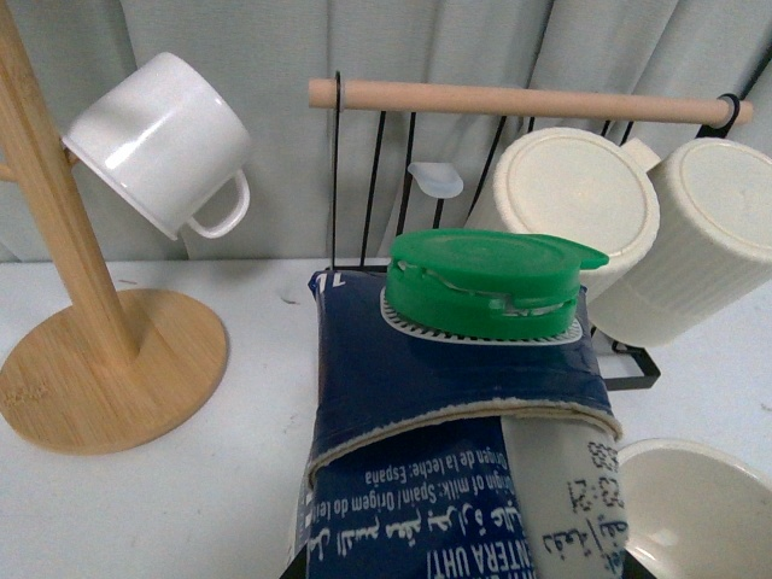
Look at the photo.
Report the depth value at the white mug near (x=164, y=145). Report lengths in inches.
approx. 8.5 inches
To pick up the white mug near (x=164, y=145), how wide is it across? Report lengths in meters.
approx. 0.088 meters
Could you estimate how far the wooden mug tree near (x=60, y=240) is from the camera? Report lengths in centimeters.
approx. 22.6 centimeters
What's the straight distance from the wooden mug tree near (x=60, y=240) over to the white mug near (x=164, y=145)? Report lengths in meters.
approx. 0.069 meters
